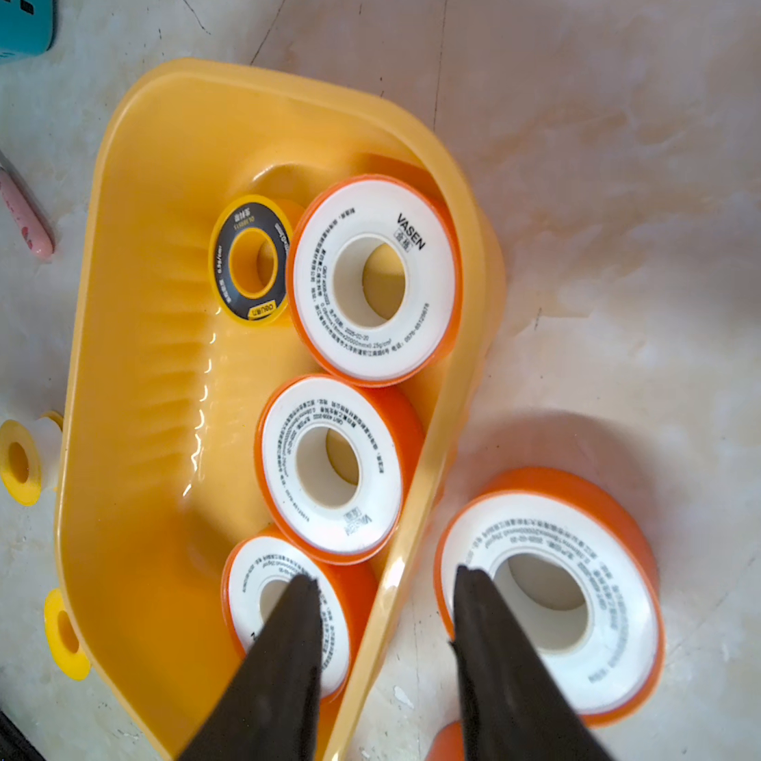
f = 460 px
**Hey, is the yellow sealing-tape roll at pixel (26, 443) within 5.9 inches of your fingertips right now?
a) Yes
b) No**
b

**Say whether the orange-rimmed VASEN tape roll at pixel (564, 553) is left of the gripper.
a) Yes
b) No**
b

**What's the depth of the orange-rimmed VASEN tape roll at pixel (564, 553) in this frame?
a) 6 inches
b) 4 inches**
a

